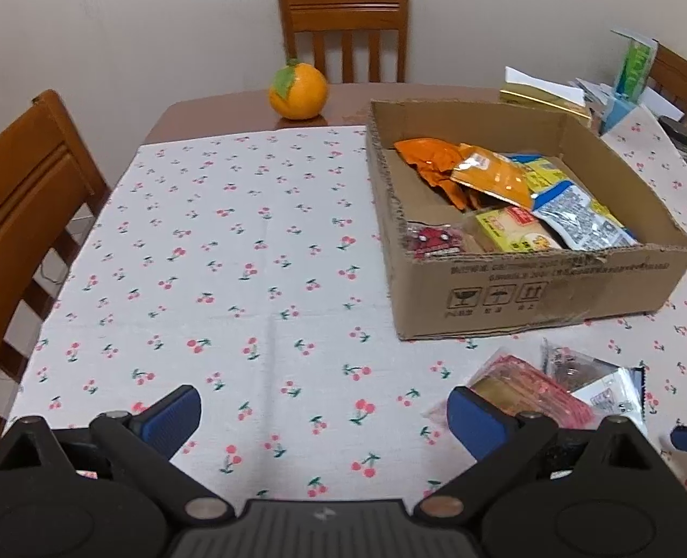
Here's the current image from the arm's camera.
The photo places the red packet near (528, 389) at a depth of 0.207 m.
The Euclidean distance from the red packet near (528, 389) to the point at (186, 46) measures 1.324 m.
Of the orange fruit near (299, 93) and the cardboard box near (544, 289), the one farther from the camera is the orange fruit.
The segment joining the cardboard box near (544, 289) and the orange fruit near (299, 93) has a length of 0.386 m.
Of the point at (336, 211) and the point at (316, 146), the shallower in depth is the point at (336, 211).
The estimated distance from the point at (512, 246) to the point at (332, 69) is 1.073 m.
Between the point at (593, 316) and the point at (316, 146), the distance is 0.349 m.
Of the point at (186, 46) and the point at (593, 316), the camera is closer to the point at (593, 316).
